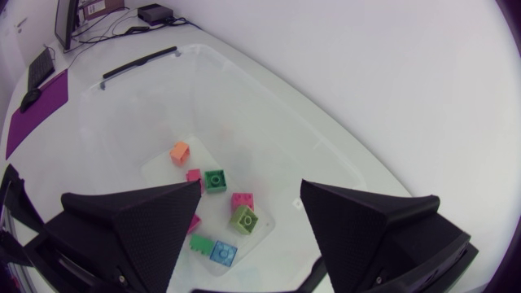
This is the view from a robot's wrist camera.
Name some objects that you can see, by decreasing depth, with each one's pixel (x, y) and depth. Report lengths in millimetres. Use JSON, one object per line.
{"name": "green toy block", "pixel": [215, 181], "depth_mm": 290}
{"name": "orange toy block", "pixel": [180, 153], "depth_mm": 287}
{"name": "pink toy block", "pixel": [238, 199], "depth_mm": 272}
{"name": "clear plastic bin", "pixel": [166, 117], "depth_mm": 270}
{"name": "pink toy block", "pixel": [192, 175], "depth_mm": 269}
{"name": "green toy block", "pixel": [244, 220], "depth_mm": 244}
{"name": "pink toy block", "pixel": [195, 220], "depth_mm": 237}
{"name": "blue toy block", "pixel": [222, 253], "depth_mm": 218}
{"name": "green toy block", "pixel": [204, 246], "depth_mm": 209}

